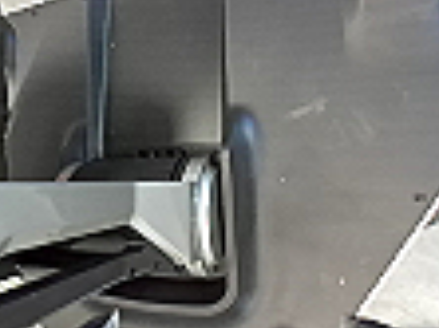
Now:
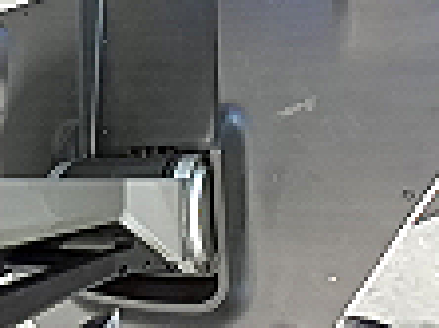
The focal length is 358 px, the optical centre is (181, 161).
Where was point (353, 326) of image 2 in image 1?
on the gripper
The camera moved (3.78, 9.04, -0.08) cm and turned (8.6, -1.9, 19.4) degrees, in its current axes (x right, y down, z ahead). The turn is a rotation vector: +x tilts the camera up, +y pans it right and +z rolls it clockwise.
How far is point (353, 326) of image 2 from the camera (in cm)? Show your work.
Same point in image 1: it moves with the camera, so can't triangulate
Depth by eye ≈ 9.8 cm
